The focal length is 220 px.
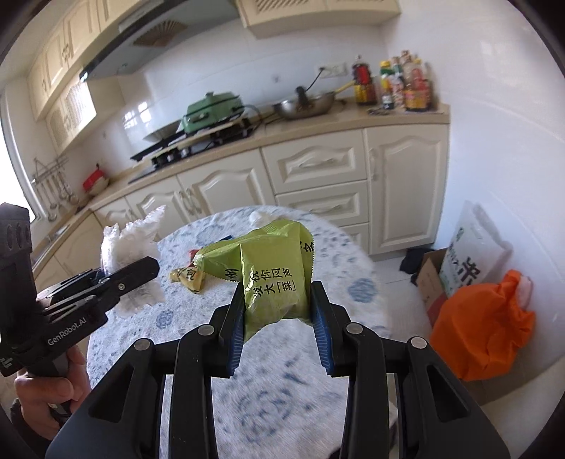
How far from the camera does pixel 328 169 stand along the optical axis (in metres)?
0.82

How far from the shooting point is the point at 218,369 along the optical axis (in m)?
0.06

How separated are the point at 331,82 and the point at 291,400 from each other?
1.39 meters

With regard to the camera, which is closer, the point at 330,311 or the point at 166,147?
the point at 330,311

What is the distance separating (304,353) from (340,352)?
181mm

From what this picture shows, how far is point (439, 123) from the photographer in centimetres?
62.0

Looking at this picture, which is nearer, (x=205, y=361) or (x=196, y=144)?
(x=205, y=361)

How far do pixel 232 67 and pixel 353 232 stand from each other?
1181mm

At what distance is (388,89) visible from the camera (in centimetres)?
72.4

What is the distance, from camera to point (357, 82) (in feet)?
2.89

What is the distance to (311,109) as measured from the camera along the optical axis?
829 millimetres

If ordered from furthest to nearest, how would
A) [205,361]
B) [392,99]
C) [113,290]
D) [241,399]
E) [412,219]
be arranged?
[412,219], [392,99], [241,399], [113,290], [205,361]

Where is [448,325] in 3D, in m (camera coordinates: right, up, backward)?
(0.485, -0.262, -0.433)

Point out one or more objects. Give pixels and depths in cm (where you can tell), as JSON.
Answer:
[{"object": "green snack bag", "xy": [272, 272], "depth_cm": 10.5}, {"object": "white printed bag", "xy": [470, 254]}, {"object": "cardboard box", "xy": [429, 279], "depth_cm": 78.5}, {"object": "orange trash bag", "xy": [484, 325]}]

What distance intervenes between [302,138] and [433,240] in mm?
899

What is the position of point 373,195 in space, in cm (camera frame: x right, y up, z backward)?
(41.8, 15.8, -87.3)

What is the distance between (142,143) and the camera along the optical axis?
1.35 m

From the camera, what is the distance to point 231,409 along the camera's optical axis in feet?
0.59
